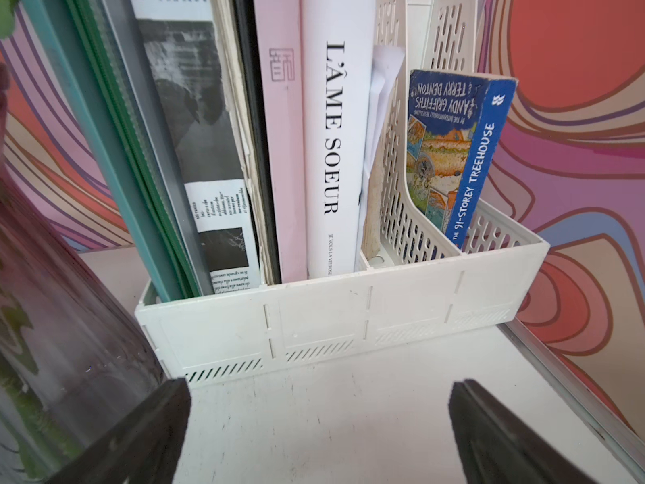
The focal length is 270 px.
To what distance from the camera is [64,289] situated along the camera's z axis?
0.145 meters

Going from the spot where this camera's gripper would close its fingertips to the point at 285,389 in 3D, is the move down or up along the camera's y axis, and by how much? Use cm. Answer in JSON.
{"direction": "down", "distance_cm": 6.4}

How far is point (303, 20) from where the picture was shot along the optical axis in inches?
5.49

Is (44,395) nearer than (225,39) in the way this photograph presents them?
No

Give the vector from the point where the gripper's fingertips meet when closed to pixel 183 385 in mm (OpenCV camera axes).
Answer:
(-50, -4, 0)

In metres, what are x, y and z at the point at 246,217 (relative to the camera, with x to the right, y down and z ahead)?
(-0.055, -0.017, 0.196)

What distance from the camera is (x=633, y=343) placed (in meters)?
0.216

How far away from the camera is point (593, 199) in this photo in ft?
0.782

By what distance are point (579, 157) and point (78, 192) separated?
59.5 centimetres

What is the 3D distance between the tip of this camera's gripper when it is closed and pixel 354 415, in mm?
139

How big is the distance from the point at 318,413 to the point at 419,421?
0.078m

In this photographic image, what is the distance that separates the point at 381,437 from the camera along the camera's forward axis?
0.198 meters

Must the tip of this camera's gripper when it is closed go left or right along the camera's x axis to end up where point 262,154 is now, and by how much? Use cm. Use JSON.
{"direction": "left", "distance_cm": 3.6}

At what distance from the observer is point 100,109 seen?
5.03 inches

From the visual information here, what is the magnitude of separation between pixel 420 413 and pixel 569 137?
27.2 centimetres

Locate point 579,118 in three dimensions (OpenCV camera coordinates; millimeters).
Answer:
(235, -105, 244)

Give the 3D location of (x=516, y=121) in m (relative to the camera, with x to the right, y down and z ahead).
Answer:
(0.227, -0.131, 0.315)

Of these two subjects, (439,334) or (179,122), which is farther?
(439,334)

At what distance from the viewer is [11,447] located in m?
0.155

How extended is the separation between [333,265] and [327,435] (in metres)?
0.118

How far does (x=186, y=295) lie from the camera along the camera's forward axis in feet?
0.640

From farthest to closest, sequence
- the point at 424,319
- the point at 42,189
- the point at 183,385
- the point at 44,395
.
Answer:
1. the point at 42,189
2. the point at 424,319
3. the point at 44,395
4. the point at 183,385

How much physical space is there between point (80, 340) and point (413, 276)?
21.9 centimetres

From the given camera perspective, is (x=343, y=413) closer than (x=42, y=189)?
Yes

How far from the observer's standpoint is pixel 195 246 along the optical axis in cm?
19.1

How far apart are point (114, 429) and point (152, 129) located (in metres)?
0.130

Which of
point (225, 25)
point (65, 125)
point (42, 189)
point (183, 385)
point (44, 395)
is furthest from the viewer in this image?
point (42, 189)
